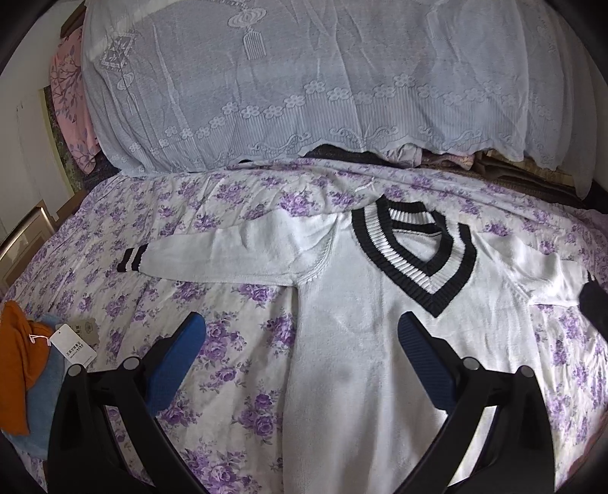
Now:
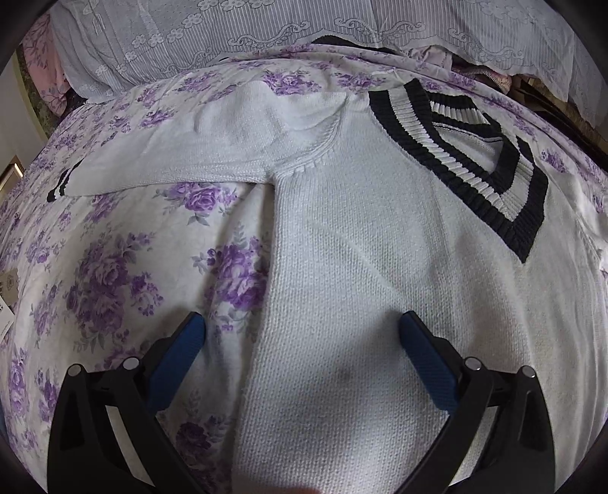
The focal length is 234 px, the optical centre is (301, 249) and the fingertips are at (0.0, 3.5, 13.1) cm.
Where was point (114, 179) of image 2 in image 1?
[196, 274]
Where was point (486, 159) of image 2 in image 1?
[429, 249]
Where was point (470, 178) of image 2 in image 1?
[409, 270]
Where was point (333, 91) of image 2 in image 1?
[328, 212]
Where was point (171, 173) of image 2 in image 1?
[240, 278]
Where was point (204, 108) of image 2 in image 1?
[246, 226]
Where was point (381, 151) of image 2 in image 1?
[355, 261]
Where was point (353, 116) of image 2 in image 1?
[340, 234]
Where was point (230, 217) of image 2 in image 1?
[275, 303]
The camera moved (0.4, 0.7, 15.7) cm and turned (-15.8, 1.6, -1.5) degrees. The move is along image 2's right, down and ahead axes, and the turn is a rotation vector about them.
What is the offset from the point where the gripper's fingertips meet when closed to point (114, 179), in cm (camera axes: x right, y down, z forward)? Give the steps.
Match in image 1: (196, 274)
Lens distortion: too large to triangulate
Estimated depth ≈ 16.3 cm
Right of the camera ≈ -17.8 cm
Down from the camera ≈ -6.8 cm
From the fingertips = (right, down, depth) - fingertips = (-17.8, -6.8, 16.3) - (0.0, 3.5, 13.1) = (-17.8, -10.3, 3.2) cm
Between the fingers? no
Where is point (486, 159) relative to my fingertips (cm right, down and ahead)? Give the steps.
Match in image 1: (429, 249)
Lens distortion: too large to triangulate
Estimated depth ≈ 17.1 cm
Right of the camera ≈ 19.1 cm
Down from the camera ≈ -9.4 cm
From the fingertips = (right, down, depth) - fingertips = (19.1, -9.4, 17.1) - (0.0, 3.5, 13.1) = (19.1, -12.9, 4.0) cm
Between the fingers? no
